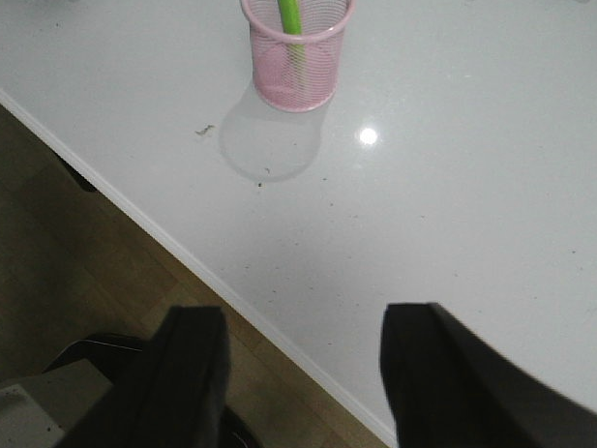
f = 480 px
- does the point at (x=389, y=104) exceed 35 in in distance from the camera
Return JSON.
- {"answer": false}
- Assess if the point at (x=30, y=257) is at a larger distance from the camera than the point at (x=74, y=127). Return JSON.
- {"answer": true}
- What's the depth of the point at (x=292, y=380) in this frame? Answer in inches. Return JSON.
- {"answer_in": 41.9}
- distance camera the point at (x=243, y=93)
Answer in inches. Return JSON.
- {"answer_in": 17.7}
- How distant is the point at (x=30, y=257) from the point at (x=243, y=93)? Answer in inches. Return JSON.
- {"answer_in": 37.7}
